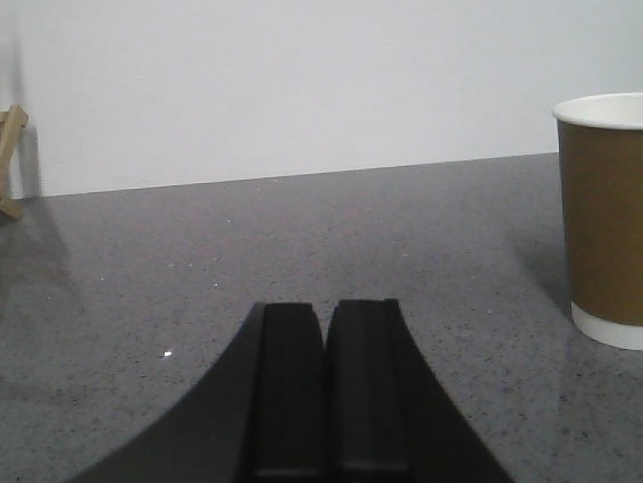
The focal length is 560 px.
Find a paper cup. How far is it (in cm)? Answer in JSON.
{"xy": [632, 221], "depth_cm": 28.1}
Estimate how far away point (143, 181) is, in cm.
71.6
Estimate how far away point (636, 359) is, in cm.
30.3
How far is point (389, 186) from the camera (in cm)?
63.1
